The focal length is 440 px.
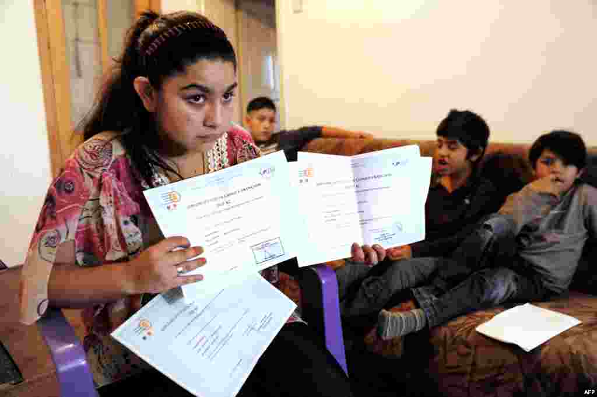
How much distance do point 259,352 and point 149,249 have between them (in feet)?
0.90

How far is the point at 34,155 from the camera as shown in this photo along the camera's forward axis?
304 cm

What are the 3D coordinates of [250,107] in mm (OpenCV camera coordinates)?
(-323, -618, 2967)

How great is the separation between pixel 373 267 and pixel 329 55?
5.79 ft

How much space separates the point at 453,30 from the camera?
2.23 m

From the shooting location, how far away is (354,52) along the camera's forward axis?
2.77 metres

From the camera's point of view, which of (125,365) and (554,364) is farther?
(554,364)

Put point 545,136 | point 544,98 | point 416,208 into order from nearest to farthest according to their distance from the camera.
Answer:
point 416,208
point 545,136
point 544,98

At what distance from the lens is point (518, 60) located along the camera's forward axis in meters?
2.01

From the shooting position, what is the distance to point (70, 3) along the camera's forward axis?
3.23 metres

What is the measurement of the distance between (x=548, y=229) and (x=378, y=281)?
0.61 metres

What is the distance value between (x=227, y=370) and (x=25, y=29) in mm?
3094

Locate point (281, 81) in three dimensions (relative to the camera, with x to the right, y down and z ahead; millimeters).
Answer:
(-132, -893, 3346)

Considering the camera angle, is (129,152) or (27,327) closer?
(129,152)

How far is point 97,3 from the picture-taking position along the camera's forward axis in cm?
336

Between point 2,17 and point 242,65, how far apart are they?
199 cm

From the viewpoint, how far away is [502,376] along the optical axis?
3.92 feet

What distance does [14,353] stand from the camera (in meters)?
1.94

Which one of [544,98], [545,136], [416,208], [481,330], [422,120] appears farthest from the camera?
[422,120]

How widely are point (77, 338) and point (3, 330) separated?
1.86 metres

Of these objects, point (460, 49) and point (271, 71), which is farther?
point (271, 71)

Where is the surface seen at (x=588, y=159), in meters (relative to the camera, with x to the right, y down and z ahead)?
(1.01, -0.14, 1.52)

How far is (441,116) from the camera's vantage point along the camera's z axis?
91.8 inches
